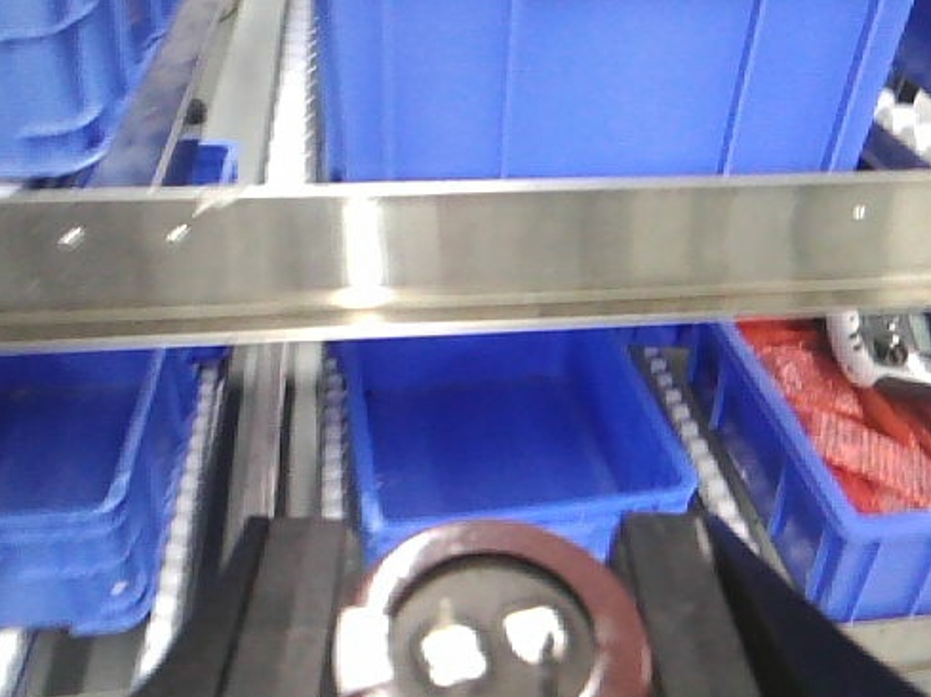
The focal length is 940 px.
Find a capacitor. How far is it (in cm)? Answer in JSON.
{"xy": [494, 644], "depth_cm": 9.2}
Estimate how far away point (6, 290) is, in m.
0.524
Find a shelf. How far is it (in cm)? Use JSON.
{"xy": [442, 267], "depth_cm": 55.5}
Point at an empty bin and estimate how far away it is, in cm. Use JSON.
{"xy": [494, 429], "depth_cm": 107.9}
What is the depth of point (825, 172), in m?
0.584
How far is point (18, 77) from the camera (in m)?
0.537
